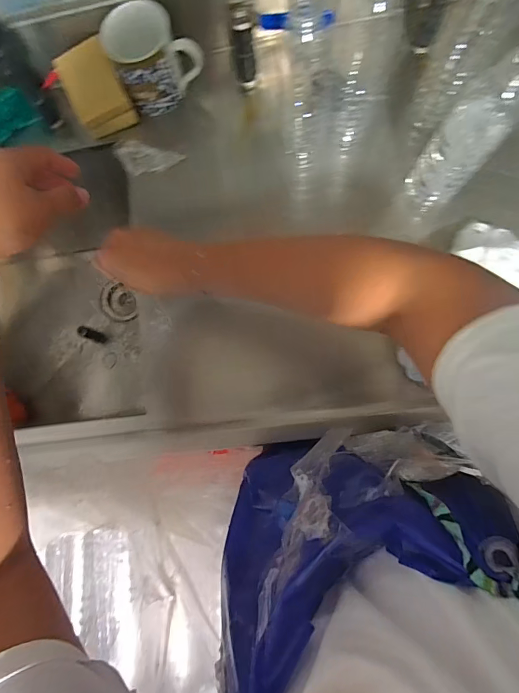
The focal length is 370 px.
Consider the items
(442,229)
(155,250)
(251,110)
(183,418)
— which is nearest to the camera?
(155,250)

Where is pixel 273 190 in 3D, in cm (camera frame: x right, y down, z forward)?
(2.0, -26.7, 63.8)

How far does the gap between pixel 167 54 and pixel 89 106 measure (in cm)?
12.9

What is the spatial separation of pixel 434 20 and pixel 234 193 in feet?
1.128

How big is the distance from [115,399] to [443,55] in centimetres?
86.7

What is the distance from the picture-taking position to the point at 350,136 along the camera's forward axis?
0.547 meters

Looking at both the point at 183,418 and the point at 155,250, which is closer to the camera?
the point at 155,250

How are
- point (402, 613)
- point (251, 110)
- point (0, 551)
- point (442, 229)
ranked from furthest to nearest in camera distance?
point (251, 110), point (442, 229), point (0, 551), point (402, 613)

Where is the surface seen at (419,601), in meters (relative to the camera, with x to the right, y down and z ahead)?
(0.079, 0.128, 0.191)

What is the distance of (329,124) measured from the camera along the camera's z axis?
1.872ft

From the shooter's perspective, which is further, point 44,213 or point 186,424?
point 186,424

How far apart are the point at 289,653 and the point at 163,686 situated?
0.184 metres

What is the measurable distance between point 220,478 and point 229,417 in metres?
0.242

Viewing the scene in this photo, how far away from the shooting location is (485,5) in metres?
0.409

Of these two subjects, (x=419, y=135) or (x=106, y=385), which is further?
(x=106, y=385)

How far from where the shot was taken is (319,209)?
0.643 metres

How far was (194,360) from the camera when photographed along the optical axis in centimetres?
80.8

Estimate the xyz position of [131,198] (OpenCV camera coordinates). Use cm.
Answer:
(-20.0, -22.8, 56.2)

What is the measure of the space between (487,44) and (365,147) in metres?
0.179

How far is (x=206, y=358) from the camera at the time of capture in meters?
0.823

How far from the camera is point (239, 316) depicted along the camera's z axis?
0.830 metres

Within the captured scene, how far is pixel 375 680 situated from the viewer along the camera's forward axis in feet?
0.543

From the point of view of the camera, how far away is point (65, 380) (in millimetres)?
896
